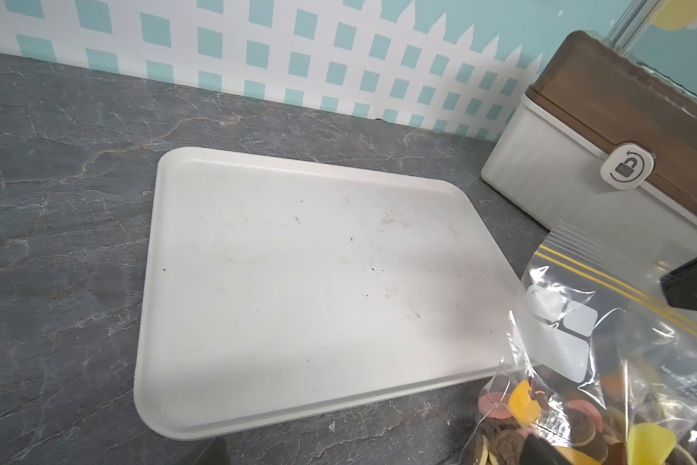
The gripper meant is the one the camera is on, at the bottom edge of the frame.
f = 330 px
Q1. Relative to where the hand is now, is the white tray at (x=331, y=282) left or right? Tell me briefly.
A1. Going by the photo, left.

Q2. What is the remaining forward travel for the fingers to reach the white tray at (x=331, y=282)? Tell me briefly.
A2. Roughly 21.1 cm ahead of the tips.

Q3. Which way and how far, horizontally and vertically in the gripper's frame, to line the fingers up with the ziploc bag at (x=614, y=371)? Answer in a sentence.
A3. To line the gripper up with the ziploc bag at (x=614, y=371) in its own frame, it should move 17.4 cm to the right and 7.8 cm down.

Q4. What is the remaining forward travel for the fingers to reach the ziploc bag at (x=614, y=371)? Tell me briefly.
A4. About 11.8 cm along the axis.

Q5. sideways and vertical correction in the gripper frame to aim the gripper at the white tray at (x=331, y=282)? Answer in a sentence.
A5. Go 3.6 cm to the left and 6.2 cm down.

